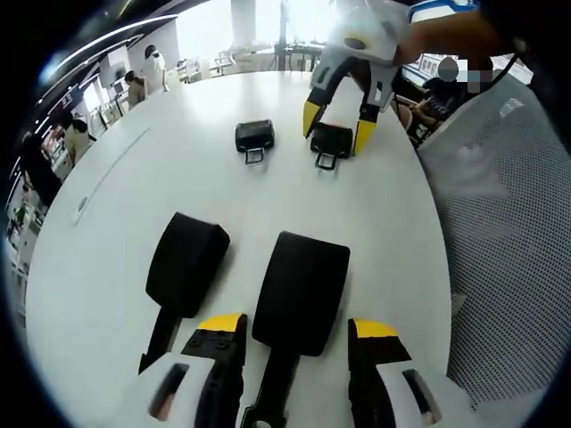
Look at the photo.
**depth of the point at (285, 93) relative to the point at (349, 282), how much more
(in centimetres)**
approximately 20.7 cm

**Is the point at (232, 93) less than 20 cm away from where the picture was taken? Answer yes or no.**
no

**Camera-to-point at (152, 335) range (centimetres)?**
approximately 10.1 cm

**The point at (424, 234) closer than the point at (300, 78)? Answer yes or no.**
yes

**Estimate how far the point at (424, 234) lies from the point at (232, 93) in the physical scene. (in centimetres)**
approximately 48.3 cm

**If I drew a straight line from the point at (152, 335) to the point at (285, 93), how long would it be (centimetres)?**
approximately 46.5 cm

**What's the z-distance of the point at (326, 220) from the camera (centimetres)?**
approximately 16.5 cm

